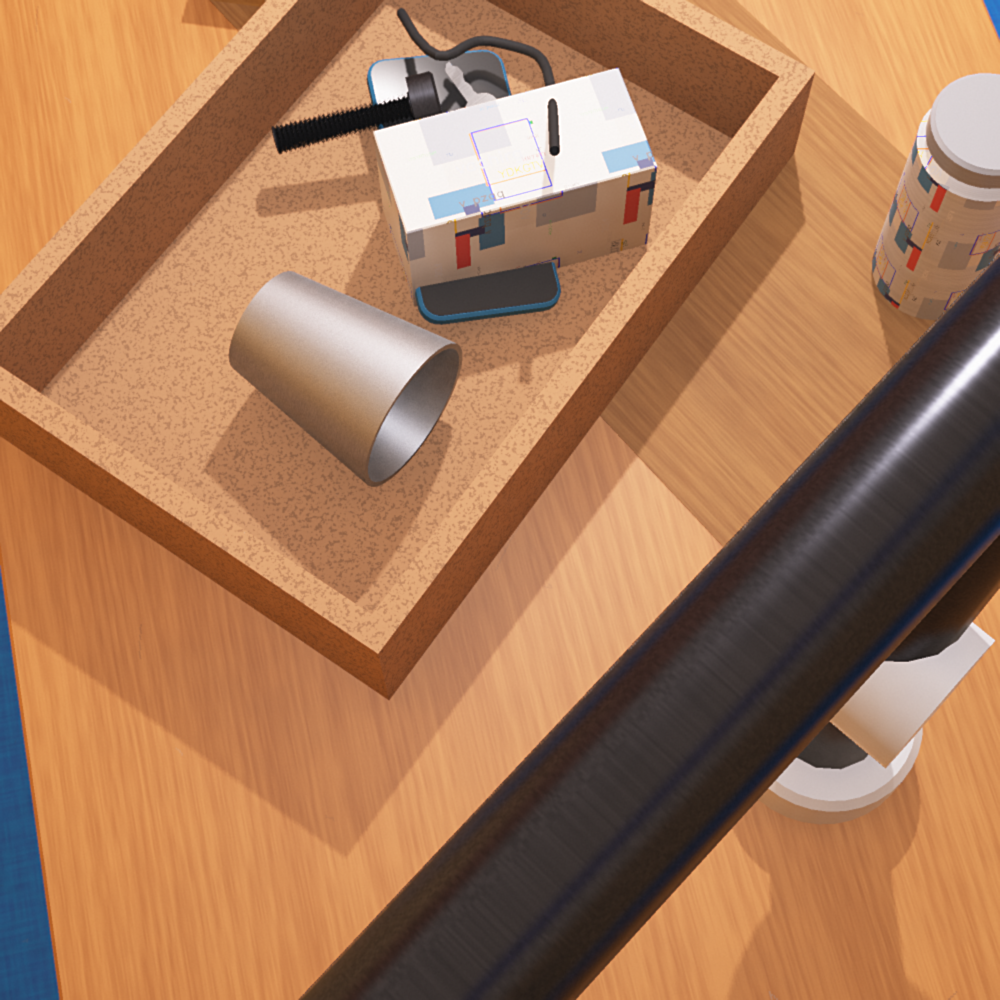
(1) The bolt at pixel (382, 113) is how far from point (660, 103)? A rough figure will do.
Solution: Roughly 16 cm.
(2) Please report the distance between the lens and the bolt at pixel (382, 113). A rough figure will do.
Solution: That's 94 cm.
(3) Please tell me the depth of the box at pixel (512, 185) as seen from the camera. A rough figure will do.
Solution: I'd say 89 cm.
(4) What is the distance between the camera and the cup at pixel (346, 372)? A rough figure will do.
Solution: Maybe 85 cm.
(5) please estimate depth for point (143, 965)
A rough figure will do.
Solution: It's about 82 cm away.
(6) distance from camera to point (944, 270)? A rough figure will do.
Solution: 89 cm or so.
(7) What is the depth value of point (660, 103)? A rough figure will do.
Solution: About 100 cm.
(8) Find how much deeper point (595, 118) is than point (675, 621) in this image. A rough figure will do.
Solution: Point (595, 118) is 43 cm farther back.
